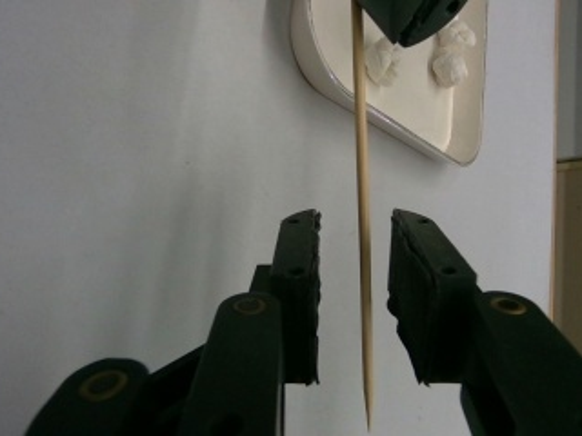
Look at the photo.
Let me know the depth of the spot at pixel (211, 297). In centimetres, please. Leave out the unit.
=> 13.3
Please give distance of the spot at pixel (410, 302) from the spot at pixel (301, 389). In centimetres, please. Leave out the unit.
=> 9.3
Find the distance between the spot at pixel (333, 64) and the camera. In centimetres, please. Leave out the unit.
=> 17.4
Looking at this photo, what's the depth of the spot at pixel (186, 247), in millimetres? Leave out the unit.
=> 128
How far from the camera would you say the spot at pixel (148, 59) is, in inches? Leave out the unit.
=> 4.8
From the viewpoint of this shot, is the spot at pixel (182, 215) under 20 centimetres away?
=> yes
